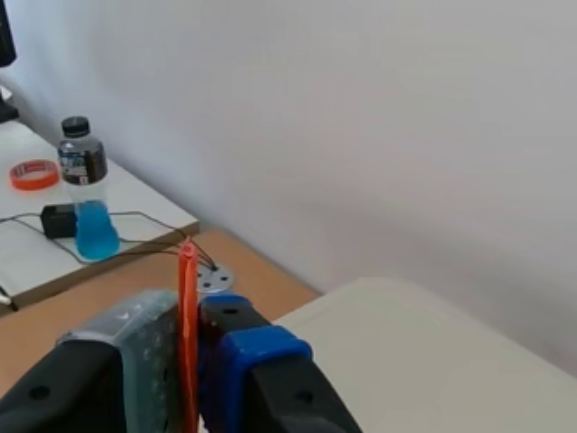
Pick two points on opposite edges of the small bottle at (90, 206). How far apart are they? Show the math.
Actual span ~ 22.6 cm
Edges: (75, 116), (100, 258)
Span in pixels = sqrt((100 - 75)**2 + (258 - 116)**2) = 144 px
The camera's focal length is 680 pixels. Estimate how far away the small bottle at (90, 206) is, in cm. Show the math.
Distance = focal length * actual span / span in pixels = 680 * 22.6 / 144 = 106.7 cm
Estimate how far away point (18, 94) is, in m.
1.645
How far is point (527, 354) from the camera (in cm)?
60.0
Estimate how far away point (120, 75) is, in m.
1.232
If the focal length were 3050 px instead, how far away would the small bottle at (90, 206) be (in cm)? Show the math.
Distance = focal length * actual span / span in pixels = 3050 * 22.6 / 144 = 478.7 cm
